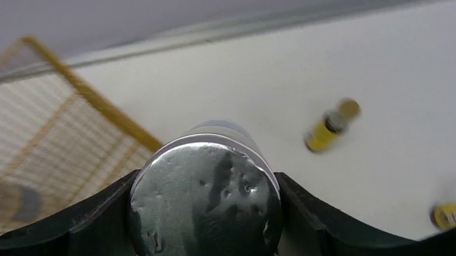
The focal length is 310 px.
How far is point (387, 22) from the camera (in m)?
0.652
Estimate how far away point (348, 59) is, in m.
0.621
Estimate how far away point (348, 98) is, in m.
0.592
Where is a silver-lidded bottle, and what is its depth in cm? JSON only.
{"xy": [203, 217], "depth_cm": 10.6}
